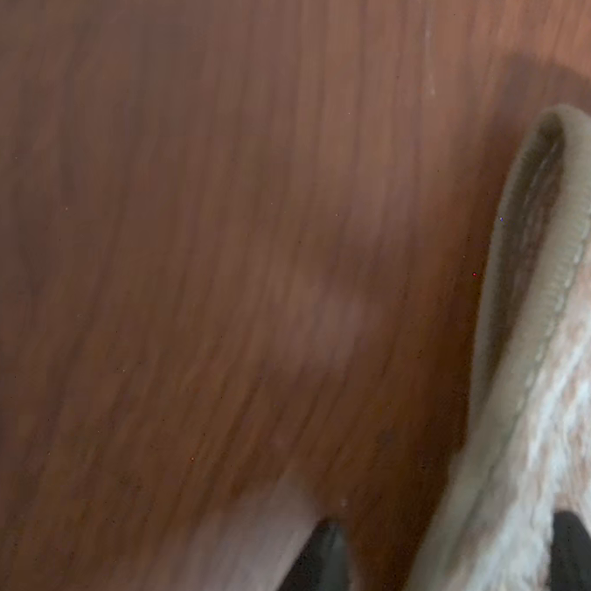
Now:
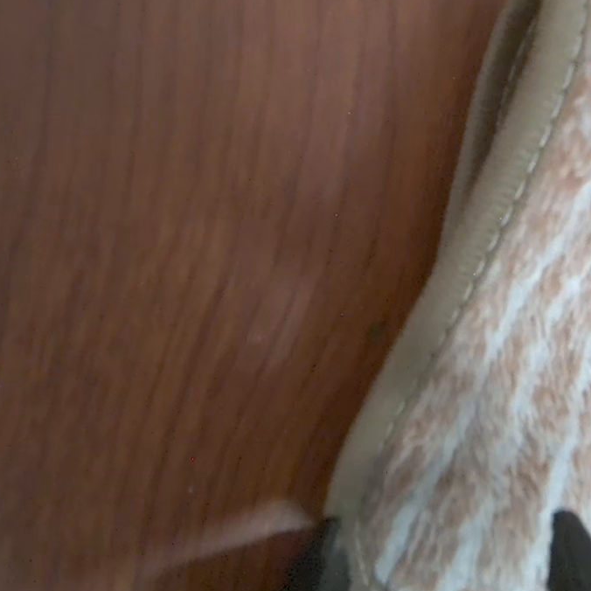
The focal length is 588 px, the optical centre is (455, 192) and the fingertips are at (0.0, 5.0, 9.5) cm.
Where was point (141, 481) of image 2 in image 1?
[161, 580]
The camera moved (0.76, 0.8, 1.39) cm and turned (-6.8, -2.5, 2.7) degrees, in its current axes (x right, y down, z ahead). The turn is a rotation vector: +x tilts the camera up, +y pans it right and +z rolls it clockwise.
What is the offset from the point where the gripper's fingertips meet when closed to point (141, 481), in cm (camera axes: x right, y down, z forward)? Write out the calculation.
Match in image 1: (161, 580)
Lens distortion: small
With the camera's turn undone = (161, 580) rotated by (6.8, 2.5, -2.7) degrees = (226, 492)
Disparity in x = 226 - 141 = 85 px
Pixels from centre = 226 - 455 = -229 px
Depth = (focal length · move right - pixels from centre · move ahead) / disparity = (588 · 0.76 - (-229) · 1.39) / 85 = (446.88 - (-318.31)) / 85 = 765.19 / 85 = 9.0 cm
Right of the camera ≈ -4.8 cm
Down from the camera ≈ 4.1 cm
Offset = (right, down, depth) - fingertips = (-4.8, 4.1, 9.0) - (0.0, 5.0, 9.5) = (-4.8, -0.9, -0.5) cm
Is that point where the fingertips would close? maybe
